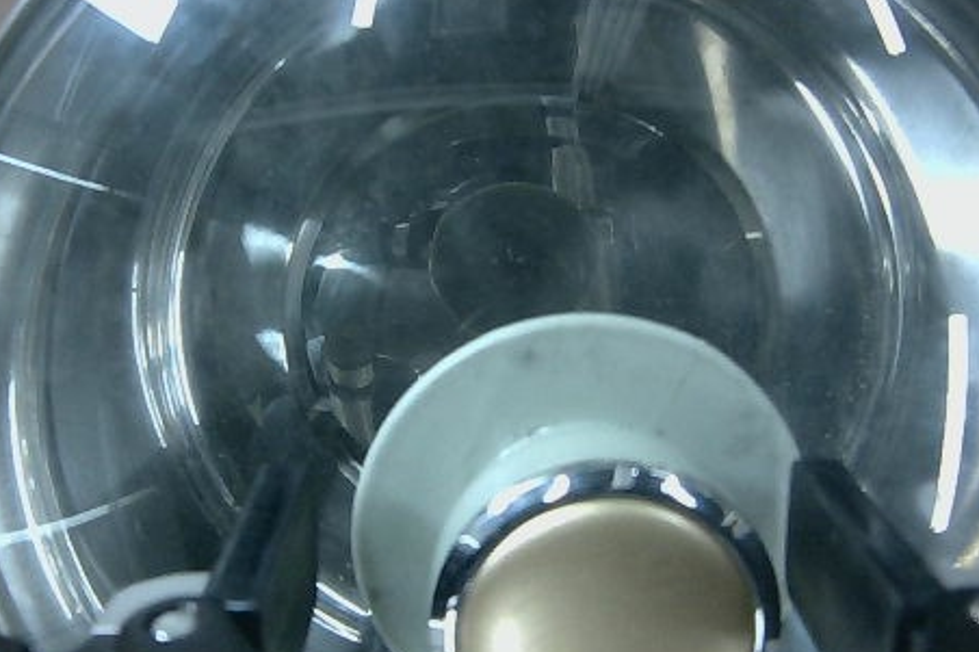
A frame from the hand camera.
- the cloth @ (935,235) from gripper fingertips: Not in this picture
